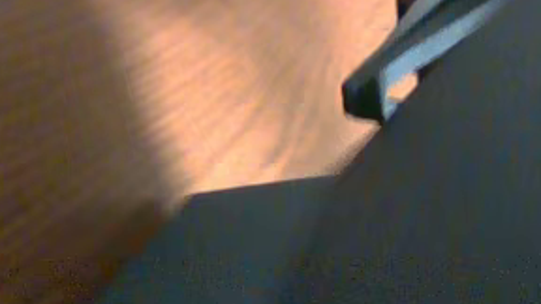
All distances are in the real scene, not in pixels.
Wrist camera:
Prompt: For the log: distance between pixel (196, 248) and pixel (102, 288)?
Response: Roughly 0.05 m

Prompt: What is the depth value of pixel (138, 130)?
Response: Roughly 0.32 m

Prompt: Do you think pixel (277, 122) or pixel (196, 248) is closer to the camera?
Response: Pixel (196, 248)

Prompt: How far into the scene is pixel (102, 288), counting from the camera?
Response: Roughly 0.27 m

